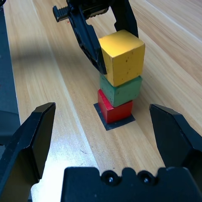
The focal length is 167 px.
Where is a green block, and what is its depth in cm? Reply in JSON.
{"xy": [121, 90], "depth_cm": 20.6}
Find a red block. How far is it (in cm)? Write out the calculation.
Pixel: (114, 110)
Edge pixels: (97, 104), (130, 115)
Size in the image = sqrt((130 - 97)^2 + (115 - 104)^2) = 35 px
Actual size: about 5.2 cm
Depth = focal length * actual size / size in the image = 167 * 5.2 / 35 = 24.8 cm
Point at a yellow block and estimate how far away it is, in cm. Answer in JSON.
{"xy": [122, 58], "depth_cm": 16.9}
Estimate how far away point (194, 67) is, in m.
0.31
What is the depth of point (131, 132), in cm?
24.1
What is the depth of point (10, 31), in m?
0.43
